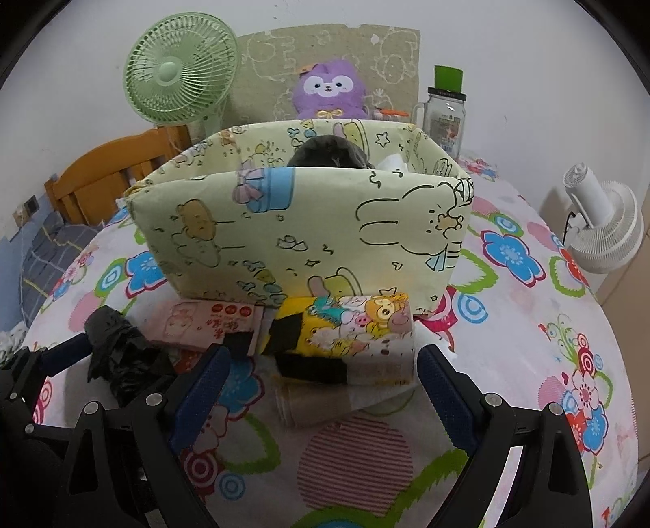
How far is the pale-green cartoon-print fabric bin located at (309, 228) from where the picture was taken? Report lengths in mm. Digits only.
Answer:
114
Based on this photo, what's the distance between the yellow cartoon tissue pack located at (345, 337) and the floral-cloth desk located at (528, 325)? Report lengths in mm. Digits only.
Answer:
154
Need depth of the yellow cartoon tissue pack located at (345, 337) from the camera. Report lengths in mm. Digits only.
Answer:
113
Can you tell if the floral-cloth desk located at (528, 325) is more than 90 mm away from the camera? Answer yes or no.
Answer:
Yes
